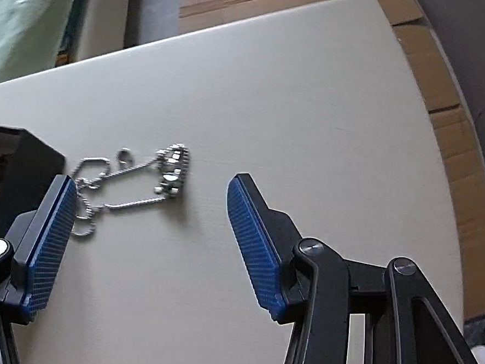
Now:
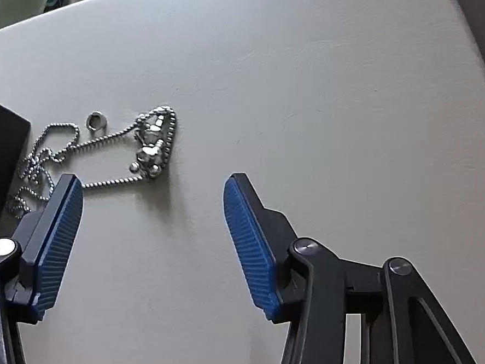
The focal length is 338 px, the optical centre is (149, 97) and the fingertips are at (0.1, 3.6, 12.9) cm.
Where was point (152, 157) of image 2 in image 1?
[171, 182]
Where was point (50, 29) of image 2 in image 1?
[79, 78]
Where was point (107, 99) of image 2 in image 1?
[134, 137]
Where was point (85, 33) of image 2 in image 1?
[113, 81]
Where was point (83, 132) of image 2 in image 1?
[114, 164]
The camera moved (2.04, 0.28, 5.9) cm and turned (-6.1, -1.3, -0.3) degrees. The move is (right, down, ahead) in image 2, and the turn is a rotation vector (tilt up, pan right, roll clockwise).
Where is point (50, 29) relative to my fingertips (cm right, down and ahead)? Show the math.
Match in image 1: (79, 78)
Lens distortion: too large to triangulate
Depth ~ 28.0 cm
Right of the camera ~ -8.5 cm
Down from the camera ~ -5.9 cm
Offset = (right, down, depth) - fingertips = (-8.5, -5.9, 28.0) - (0.1, 3.6, 12.9) = (-8.6, -9.5, 15.1) cm
Is that point where the fingertips would close? no
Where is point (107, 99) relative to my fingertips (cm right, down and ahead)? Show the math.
Match in image 1: (134, 137)
Lens distortion: small
With the camera's turn undone = (134, 137) rotated by (6.1, 1.3, 0.3) degrees = (142, 101)
Shift in x = 142 - 107 = 35 px
Pixels from centre = 142 - 149 = -7 px
Depth = (focal length * move right - pixels from centre * move ahead) / shift = (338 * 2.04 - (-7) * 5.9) / 35 = (689.52 - (-41.3)) / 35 = 730.82 / 35 = 20.9 cm
Right of the camera = (x - centre x) * depth / focal length = (107 - 149) * 20.9 / 338 = -2.6 cm
Down from the camera = (y - centre y) * depth / focal length = (99 - 97) * 20.9 / 338 = 0.1 cm
Offset = (right, down, depth) - fingertips = (-2.6, 0.1, 20.9) - (0.1, 3.6, 12.9) = (-2.7, -3.5, 8.0) cm
Is that point where the fingertips would close? no
